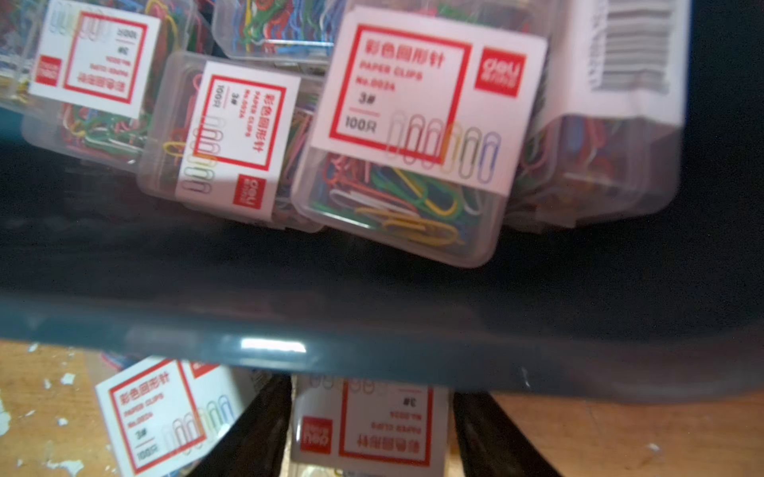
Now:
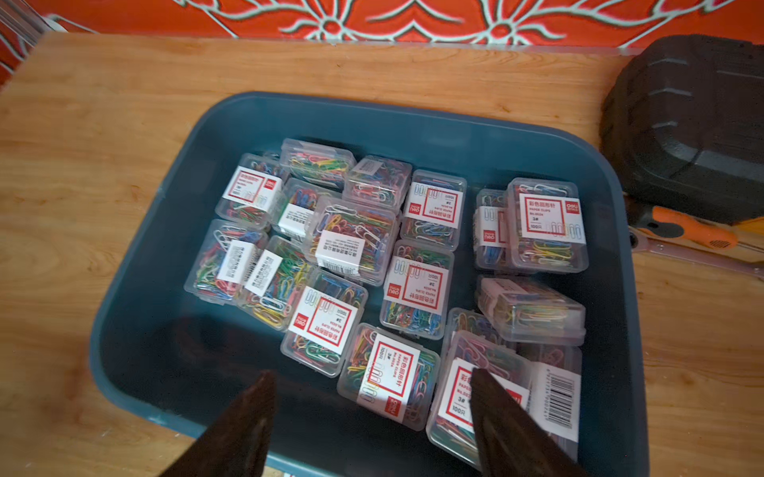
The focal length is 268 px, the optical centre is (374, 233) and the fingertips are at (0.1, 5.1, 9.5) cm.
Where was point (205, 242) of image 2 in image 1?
out of view
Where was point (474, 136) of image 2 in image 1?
out of view
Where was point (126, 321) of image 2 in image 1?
out of view
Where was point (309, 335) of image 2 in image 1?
[71, 94]
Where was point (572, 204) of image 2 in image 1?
out of view
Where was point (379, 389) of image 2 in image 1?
[219, 165]
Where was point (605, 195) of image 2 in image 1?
out of view
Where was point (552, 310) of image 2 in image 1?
out of view
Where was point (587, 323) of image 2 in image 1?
out of view
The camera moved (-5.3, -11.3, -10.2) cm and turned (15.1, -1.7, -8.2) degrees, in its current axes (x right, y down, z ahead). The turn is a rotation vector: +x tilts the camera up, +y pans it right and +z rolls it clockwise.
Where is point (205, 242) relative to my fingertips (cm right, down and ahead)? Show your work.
Same point in image 1: out of view, so can't triangulate
Depth by eye ≈ 25.7 cm
Right of the camera = (x - centre x) × depth / focal length = (205 - 374) × 25.7 / 268 = -16.2 cm
Down from the camera = (y - centre y) × depth / focal length = (242 - 233) × 25.7 / 268 = 0.9 cm
From the fingertips = (right, down, depth) - fingertips = (-16.2, 0.9, 25.7) - (0.1, 5.1, 9.5) = (-16.3, -4.2, 16.2) cm
Between the fingers? no
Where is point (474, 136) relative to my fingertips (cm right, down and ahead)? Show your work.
Same point in image 1: out of view, so can't triangulate
Depth by eye ≈ 23.2 cm
Right of the camera ≈ 8.7 cm
Down from the camera ≈ -7.9 cm
From the fingertips = (right, down, depth) - fingertips = (8.7, -7.9, 23.2) - (0.1, 5.1, 9.5) = (8.6, -13.0, 13.7) cm
Between the fingers? no
